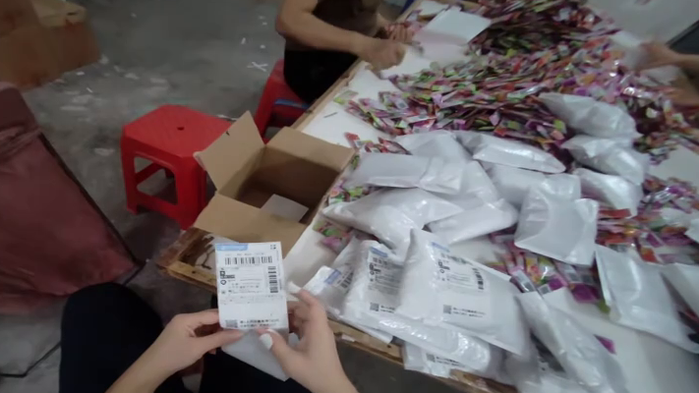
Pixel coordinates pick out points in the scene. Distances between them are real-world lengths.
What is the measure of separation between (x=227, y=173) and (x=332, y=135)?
0.495m

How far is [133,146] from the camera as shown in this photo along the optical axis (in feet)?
2.763

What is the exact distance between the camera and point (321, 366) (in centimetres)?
26.6

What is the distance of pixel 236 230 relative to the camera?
37.3cm

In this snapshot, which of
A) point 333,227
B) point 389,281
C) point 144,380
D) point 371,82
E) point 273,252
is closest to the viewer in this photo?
point 144,380

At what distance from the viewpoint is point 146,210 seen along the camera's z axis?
105.3 cm

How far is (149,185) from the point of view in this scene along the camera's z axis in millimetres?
1274

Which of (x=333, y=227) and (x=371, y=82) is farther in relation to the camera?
(x=371, y=82)

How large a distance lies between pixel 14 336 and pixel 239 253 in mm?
1044

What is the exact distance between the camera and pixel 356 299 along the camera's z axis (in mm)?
396

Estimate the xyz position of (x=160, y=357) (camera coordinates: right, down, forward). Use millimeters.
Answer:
(-176, 205, 231)

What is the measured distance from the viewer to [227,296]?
11.74 inches

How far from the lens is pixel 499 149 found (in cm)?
83.2

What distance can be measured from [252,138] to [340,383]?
0.433 metres

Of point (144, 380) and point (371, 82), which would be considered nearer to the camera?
point (144, 380)

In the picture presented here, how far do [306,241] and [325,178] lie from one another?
0.468ft

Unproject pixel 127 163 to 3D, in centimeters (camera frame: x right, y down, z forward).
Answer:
(-69.2, -16.4, 90.0)

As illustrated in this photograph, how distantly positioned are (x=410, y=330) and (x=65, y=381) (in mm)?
514

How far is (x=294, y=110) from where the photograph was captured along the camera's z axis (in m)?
1.366

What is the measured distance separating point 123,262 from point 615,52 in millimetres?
1654

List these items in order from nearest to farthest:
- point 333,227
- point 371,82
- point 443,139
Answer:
point 333,227, point 443,139, point 371,82

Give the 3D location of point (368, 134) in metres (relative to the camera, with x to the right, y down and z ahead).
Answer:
(0.032, -0.198, 0.916)
